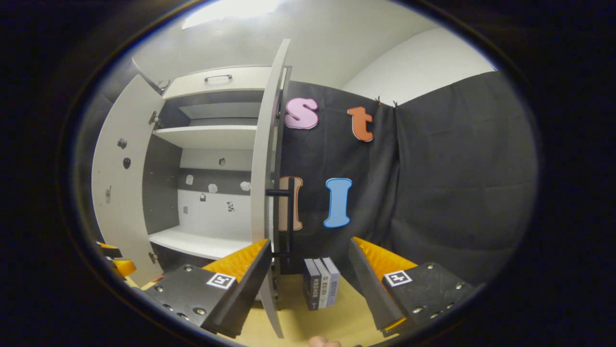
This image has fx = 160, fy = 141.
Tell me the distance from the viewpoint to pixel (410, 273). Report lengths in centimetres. 6.1 cm
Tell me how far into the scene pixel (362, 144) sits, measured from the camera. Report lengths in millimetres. 872 mm
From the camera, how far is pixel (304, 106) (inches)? 32.0 in
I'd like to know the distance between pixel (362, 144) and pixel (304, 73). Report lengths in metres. 1.468 m
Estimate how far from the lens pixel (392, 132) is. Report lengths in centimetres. 89.1 cm
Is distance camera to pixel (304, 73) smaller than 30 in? Nope
